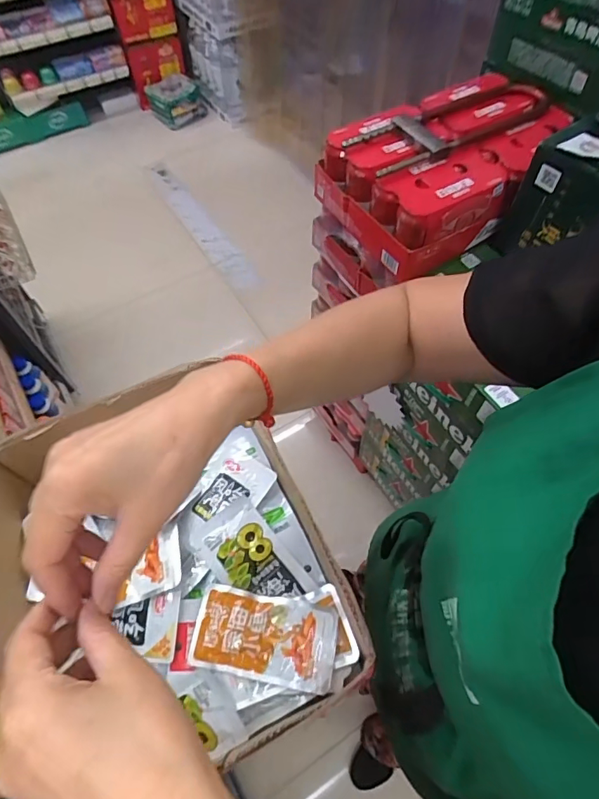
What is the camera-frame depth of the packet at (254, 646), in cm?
42.0
